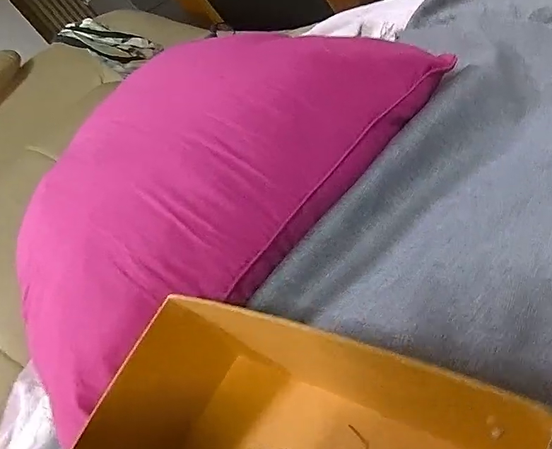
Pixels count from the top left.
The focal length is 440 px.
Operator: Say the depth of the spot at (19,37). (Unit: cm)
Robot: 341.4 centimetres.
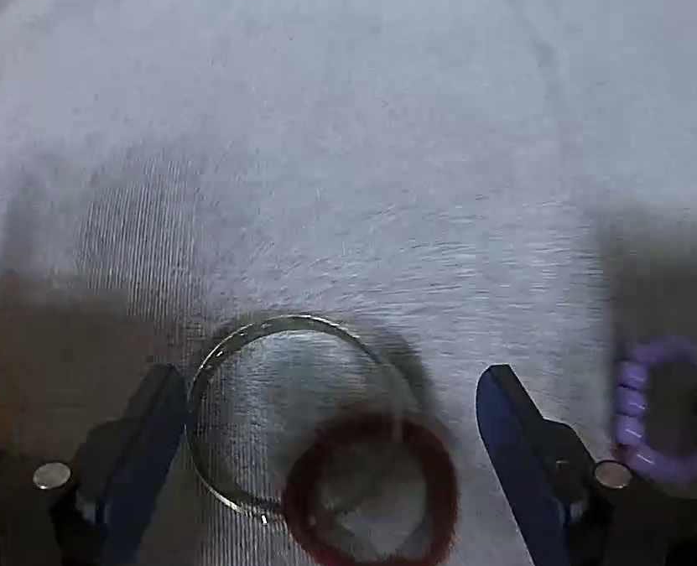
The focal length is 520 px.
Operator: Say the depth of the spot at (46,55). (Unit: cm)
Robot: 20.1 centimetres.
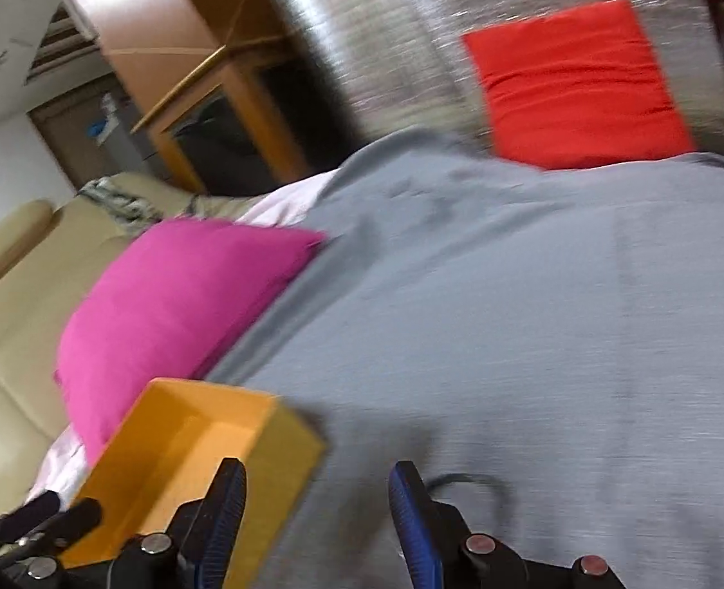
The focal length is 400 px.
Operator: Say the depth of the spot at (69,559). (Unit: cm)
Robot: 23.1 centimetres.
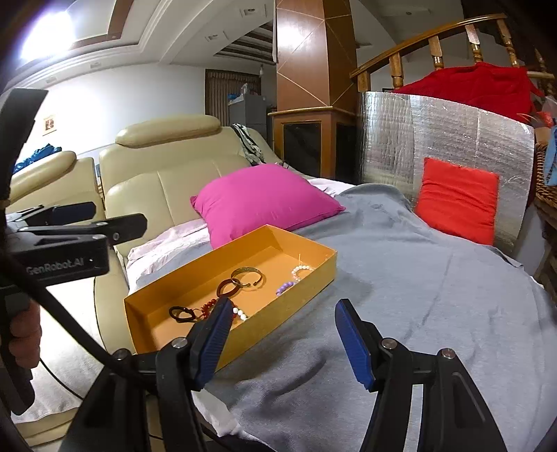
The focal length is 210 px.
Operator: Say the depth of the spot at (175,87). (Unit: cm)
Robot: 293.9 centimetres.
